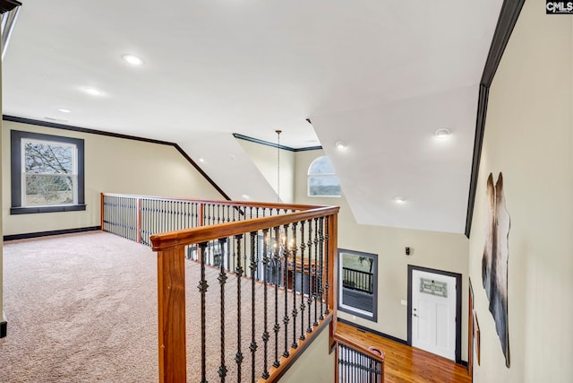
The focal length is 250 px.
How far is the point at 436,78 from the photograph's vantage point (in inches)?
98.7

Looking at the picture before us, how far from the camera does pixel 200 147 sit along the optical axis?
6.31 meters

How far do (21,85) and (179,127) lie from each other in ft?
7.27

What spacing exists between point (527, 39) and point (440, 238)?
190 inches

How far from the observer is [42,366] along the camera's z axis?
1.45 meters

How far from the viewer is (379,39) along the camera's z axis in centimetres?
193

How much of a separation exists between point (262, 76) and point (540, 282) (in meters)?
2.62

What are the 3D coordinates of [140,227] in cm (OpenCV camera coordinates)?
(-258, 63, 432)

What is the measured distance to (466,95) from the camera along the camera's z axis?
2.74 meters

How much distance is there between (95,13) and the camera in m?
1.74

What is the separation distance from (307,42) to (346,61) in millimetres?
463

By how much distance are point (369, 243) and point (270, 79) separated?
15.9 feet

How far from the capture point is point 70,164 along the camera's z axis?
492cm

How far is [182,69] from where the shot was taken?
2.51 m

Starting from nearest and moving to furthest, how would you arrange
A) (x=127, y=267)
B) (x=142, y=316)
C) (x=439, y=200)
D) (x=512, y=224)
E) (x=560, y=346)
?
(x=560, y=346) < (x=512, y=224) < (x=142, y=316) < (x=127, y=267) < (x=439, y=200)

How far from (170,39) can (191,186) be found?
220 inches

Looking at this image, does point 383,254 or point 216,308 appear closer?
point 216,308

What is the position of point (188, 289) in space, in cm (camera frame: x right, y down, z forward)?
(-100, 100, 250)

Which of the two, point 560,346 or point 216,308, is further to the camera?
point 216,308

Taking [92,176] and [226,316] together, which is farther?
[92,176]

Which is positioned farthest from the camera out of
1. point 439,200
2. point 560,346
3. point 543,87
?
point 439,200

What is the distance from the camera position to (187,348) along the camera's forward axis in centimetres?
160

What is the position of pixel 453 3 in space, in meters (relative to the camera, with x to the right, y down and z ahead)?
(1.06, -1.20, 1.56)
